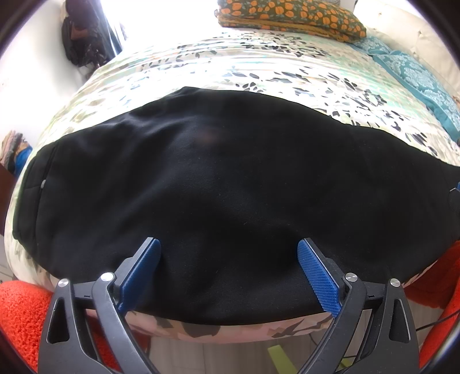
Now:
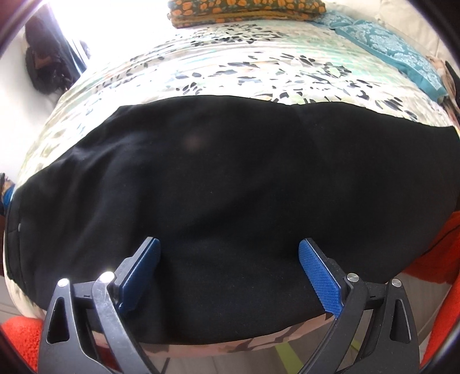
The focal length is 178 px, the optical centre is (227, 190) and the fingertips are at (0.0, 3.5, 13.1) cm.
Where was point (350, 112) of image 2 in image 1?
[388, 139]
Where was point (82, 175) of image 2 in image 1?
[140, 141]
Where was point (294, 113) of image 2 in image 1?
[348, 131]
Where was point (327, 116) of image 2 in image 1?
[373, 139]
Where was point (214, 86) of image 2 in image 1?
[273, 91]
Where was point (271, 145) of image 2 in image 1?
[332, 153]
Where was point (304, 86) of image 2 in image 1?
[350, 109]
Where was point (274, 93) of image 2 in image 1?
[328, 110]
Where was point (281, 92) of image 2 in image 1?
[333, 110]
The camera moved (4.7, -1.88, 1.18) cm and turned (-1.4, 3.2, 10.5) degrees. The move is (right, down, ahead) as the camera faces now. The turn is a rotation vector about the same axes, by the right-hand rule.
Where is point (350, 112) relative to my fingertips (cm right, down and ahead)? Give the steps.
Same point in image 1: (388, 139)
Lens distortion: too large to triangulate
Estimated depth ≈ 14.2 cm
Right of the camera ≈ 13.0 cm
Down from the camera ≈ -8.2 cm
Offset = (right, down, depth) − fingertips = (13.0, -8.2, 14.2) − (0.0, 3.5, 13.1) = (13.0, -11.7, 1.1) cm
Between the fingers? no
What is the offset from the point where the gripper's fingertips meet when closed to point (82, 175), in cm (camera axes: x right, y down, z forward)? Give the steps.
Same point in image 1: (140, 141)
Lens distortion: too large to triangulate
Estimated depth ≈ 13.7 cm
Right of the camera ≈ -15.0 cm
Down from the camera ≈ -1.5 cm
Offset = (right, down, depth) − fingertips = (-15.0, -1.5, 13.7) − (0.0, 3.5, 13.1) = (-15.0, -5.0, 0.6) cm
Between the fingers? no
